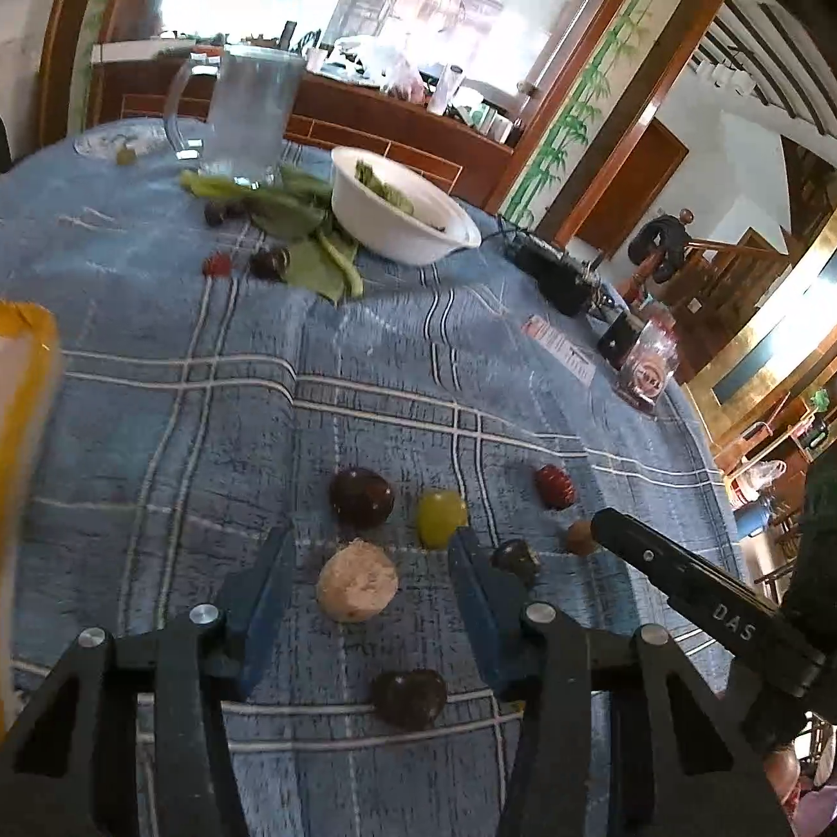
What's the grasp width for the dark plum at (360, 498) in millimeters?
Answer:
27 millimeters.
Of the red date at (556, 486) and the green grape at (441, 517), which is a longer way from the camera?
Answer:
The red date.
The red date at (556, 486) is how far from the pale beige fruit at (358, 582) in millimeters?
Answer:
137 millimeters.
Between the blue checked tablecloth at (181, 451) and the green grape at (441, 517), what's the distance in millimeters?
Answer:
116 millimeters.
